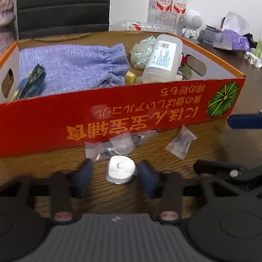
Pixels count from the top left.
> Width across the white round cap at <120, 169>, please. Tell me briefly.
Side to side, the width of the white round cap at <120, 169> is about 0.026 m.
